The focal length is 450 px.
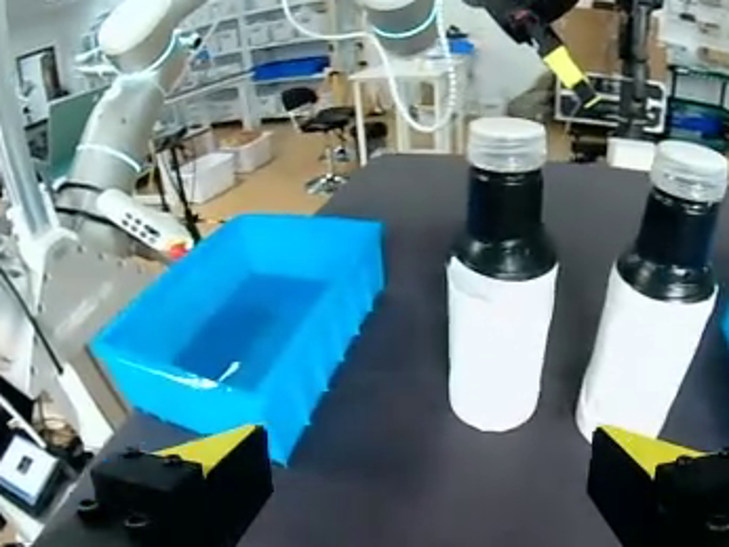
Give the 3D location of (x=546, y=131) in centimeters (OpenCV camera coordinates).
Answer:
(153.0, -124.6, 347.5)

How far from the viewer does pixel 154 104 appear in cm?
65.5

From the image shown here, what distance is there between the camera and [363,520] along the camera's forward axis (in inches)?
9.46

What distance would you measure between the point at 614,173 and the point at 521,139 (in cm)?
58.8

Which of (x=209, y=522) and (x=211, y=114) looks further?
(x=211, y=114)

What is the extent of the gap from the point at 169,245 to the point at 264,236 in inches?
9.67

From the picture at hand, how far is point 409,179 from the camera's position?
68.9 centimetres

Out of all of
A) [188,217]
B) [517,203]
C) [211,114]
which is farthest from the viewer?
[211,114]

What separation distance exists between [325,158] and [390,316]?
9.884ft

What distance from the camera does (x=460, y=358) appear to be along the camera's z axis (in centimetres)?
26.9

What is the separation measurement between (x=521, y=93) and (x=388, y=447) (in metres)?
4.274

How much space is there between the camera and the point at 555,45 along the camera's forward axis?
38.3 centimetres

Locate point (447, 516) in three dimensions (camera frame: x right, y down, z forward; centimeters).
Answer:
(4.4, 14.5, 23.4)

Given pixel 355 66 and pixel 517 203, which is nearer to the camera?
pixel 517 203

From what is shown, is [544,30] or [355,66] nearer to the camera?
[544,30]

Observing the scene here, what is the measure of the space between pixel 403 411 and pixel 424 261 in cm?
20.8

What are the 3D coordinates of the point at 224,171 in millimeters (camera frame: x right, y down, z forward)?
(-991, -697, 2947)

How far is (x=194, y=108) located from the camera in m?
4.792

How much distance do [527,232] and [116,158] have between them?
0.634 metres

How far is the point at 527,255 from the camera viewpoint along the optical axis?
0.214m

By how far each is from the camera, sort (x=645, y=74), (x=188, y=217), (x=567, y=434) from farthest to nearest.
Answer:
(x=645, y=74) > (x=188, y=217) > (x=567, y=434)

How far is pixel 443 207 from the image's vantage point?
59.4cm

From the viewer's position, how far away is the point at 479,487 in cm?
24.8
